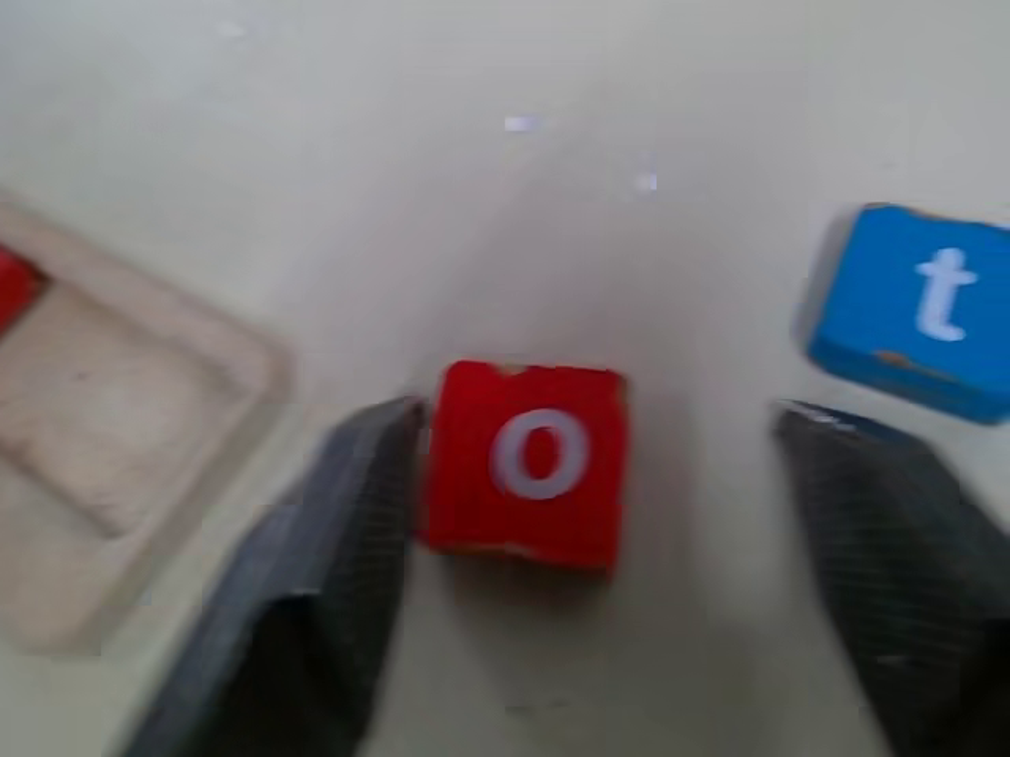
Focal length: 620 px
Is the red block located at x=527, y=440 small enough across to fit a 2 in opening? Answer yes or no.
yes

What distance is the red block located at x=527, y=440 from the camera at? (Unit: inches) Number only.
3.7

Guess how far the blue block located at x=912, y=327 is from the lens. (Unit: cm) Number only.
9.8

